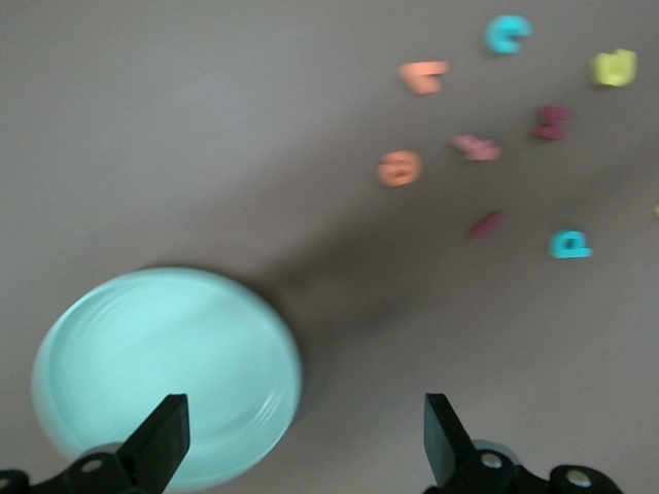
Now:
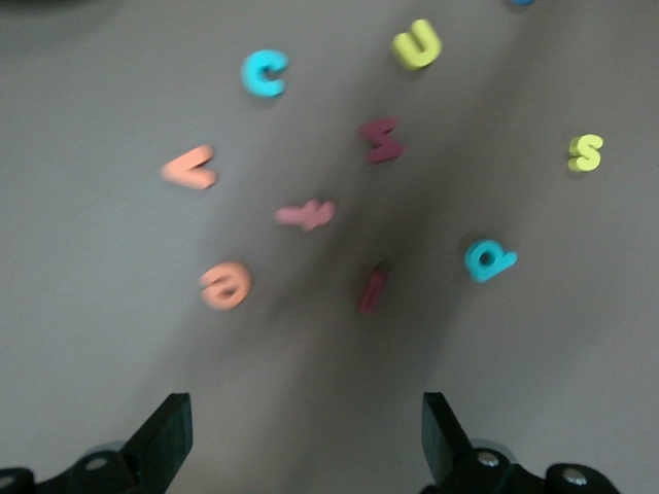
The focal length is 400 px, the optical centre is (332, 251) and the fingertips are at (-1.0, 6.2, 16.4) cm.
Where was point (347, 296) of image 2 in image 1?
[466, 221]
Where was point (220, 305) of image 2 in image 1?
[385, 181]
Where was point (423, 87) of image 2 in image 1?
[600, 101]
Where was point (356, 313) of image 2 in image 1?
[465, 235]
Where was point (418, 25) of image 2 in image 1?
[625, 54]
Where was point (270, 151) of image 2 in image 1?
[477, 91]
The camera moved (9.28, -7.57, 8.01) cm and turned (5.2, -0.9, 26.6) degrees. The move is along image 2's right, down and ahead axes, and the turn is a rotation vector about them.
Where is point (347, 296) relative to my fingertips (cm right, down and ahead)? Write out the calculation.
In image 1: (466, 221)
Lens distortion: small
With the camera's turn undone = (466, 221) rotated by (-5.2, 0.9, -26.6) degrees = (452, 198)
Parallax in x = 452 - 347 = 105 px
Pixels from centre = 452 - 332 = 120 px
Depth = (focal length * move right - pixels from centre * move ahead) / parallax = (400 * 9.28 - 120 * 8.01) / 105 = (3712 - 961.2) / 105 = 2750.8 / 105 = 26.2 cm
Right of the camera = (x - centre x) * depth / focal length = (347 - 332) * 26.2 / 400 = 1.0 cm
Down from the camera = (y - centre y) * depth / focal length = (296 - 251) * 26.2 / 400 = 2.9 cm
From the fingertips = (right, down, depth) - fingertips = (1.0, 2.9, 26.2) - (-1.0, 6.2, 16.4) = (2.0, -3.3, 9.8) cm
Would the fingertips close on that exact spot? no
